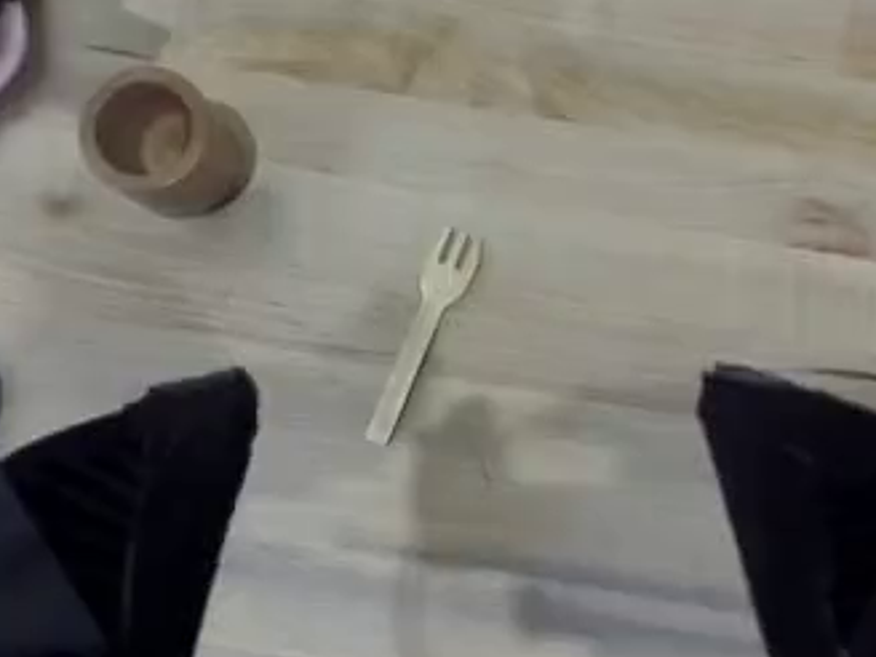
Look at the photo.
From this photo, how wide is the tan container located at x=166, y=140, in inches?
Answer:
2.2 in wide.
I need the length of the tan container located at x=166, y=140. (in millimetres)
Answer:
Around 80 mm long.
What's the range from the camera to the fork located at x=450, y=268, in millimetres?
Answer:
480 mm or so.
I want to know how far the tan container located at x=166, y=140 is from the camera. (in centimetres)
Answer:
Approximately 47.2 cm.
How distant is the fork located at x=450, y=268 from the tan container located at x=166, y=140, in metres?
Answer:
About 0.150 m, straight-line.
